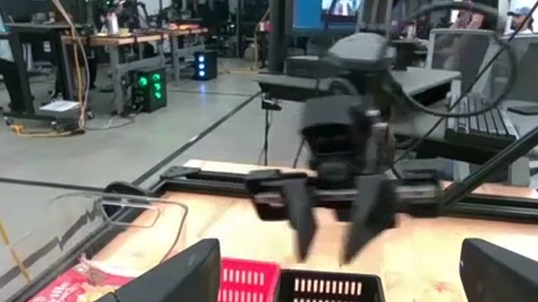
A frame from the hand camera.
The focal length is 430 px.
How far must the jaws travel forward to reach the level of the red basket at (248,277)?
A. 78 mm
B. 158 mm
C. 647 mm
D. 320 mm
D. 320 mm

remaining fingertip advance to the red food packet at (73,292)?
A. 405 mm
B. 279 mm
B. 279 mm

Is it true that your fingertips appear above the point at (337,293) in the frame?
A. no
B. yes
B. yes

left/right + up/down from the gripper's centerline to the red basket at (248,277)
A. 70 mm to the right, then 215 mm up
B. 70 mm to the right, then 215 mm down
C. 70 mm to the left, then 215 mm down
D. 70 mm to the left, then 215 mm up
C. 70 mm to the left, then 215 mm down

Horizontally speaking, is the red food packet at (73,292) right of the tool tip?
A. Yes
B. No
B. No

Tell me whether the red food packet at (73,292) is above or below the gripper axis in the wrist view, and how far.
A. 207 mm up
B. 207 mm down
B. 207 mm down

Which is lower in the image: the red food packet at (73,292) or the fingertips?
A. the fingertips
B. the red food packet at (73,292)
B. the red food packet at (73,292)

